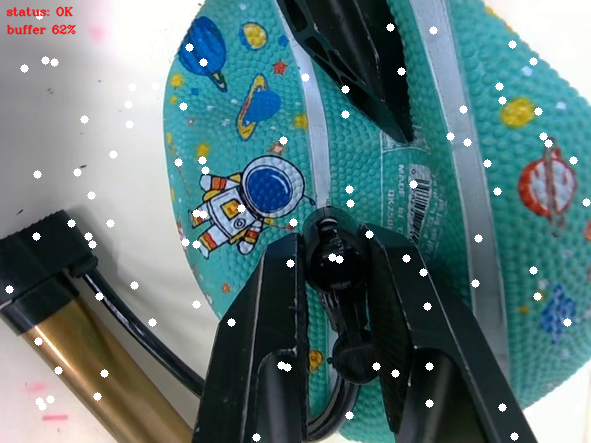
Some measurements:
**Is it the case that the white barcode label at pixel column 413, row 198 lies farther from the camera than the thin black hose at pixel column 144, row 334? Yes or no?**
no

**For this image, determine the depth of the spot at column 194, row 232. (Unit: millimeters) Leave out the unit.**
124

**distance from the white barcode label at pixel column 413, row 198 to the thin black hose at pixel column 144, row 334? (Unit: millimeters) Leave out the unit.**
140

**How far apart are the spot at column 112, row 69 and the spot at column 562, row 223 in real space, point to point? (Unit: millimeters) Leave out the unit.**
190

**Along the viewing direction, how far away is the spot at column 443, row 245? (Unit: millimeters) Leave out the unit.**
89

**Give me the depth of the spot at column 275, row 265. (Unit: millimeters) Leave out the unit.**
80

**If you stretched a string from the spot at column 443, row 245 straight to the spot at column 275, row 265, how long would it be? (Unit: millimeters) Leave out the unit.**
42

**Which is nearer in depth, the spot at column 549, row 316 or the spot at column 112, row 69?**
spot at column 549, row 316

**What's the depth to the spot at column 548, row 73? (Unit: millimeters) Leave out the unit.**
75

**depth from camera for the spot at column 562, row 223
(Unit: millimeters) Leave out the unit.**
75

